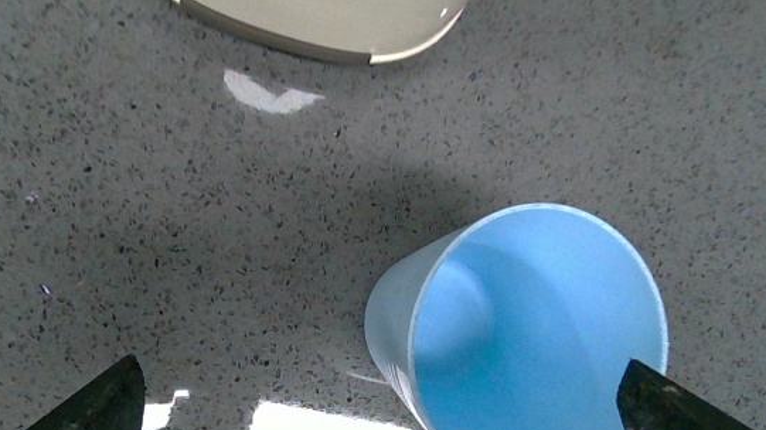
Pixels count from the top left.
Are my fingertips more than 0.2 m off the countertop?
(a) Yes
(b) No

b

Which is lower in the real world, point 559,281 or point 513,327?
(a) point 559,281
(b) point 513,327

b

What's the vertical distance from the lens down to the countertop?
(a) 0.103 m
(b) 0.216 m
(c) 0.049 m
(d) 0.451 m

b

